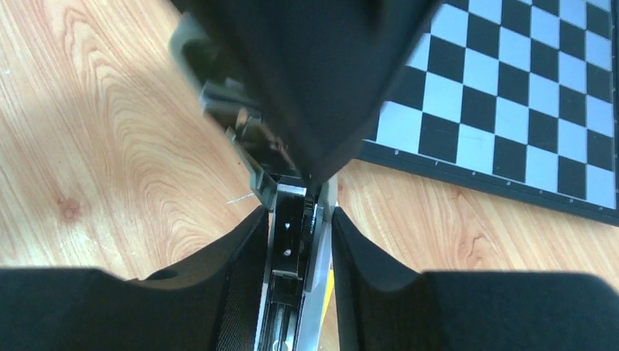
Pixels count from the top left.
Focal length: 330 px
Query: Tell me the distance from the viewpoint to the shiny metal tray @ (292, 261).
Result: ~12 cm.
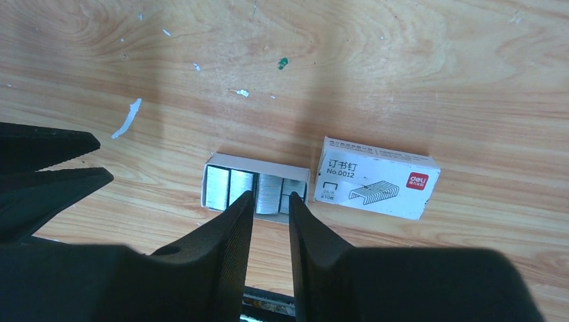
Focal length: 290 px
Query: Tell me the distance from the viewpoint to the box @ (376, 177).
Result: ~14 cm.
